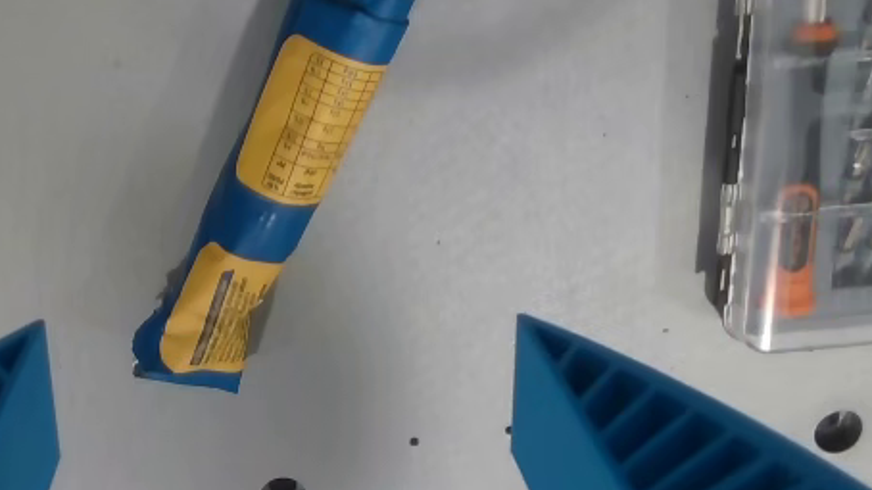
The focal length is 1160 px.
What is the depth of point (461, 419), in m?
0.439
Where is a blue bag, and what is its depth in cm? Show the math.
Pixel: (281, 170)
Edges: (233, 155), (321, 196)
Span in pixels = sqrt((321 - 233)^2 + (196 - 155)^2) = 97 px
True span: about 3.1 cm
Depth = focal length * true span / span in pixels = 1160 * 3.1 / 97 = 37.1 cm
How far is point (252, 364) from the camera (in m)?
0.426
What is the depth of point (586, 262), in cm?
41.2
